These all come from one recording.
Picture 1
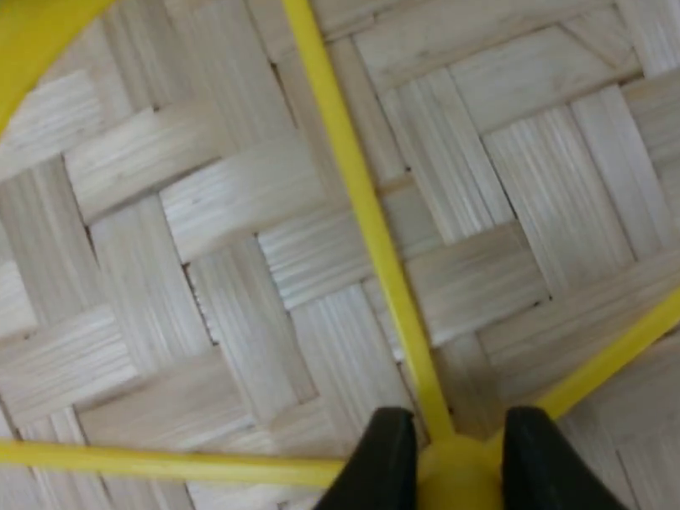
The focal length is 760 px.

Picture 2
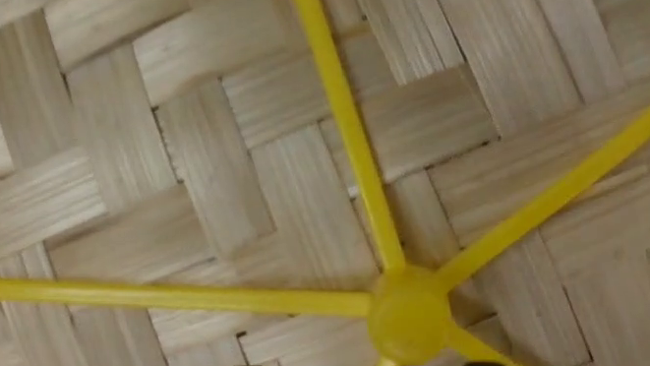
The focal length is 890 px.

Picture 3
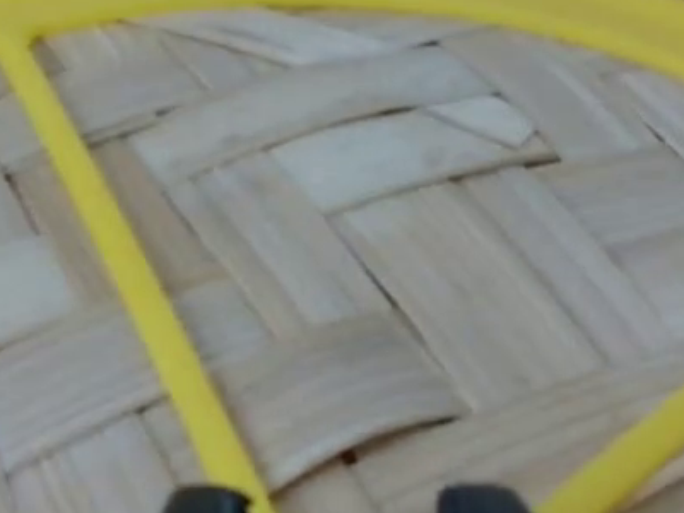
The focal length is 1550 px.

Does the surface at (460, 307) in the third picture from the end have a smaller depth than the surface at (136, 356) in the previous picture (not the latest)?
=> yes
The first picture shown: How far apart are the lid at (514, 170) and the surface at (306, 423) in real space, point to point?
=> about 2.1 inches
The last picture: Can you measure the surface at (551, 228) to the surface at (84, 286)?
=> about 1.9 inches
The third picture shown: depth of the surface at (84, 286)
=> about 5.8 inches
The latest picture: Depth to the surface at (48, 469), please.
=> about 5.2 inches
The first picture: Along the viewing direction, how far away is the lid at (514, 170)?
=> about 4.9 inches
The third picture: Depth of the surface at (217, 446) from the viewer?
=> about 5.3 inches
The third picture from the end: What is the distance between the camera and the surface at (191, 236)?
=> about 5.1 inches
